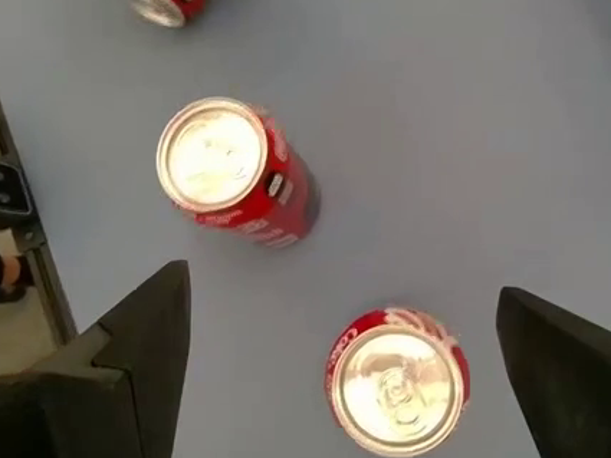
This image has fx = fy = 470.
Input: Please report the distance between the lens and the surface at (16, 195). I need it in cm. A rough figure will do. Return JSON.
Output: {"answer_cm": 34}
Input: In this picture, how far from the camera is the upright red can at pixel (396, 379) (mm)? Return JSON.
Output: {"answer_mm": 189}
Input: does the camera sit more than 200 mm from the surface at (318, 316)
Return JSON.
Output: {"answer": true}
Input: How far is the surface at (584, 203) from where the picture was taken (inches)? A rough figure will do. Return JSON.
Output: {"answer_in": 12}
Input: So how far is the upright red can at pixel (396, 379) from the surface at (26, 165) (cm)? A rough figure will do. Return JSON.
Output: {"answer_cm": 33}
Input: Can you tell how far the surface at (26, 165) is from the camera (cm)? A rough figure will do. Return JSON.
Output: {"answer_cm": 37}
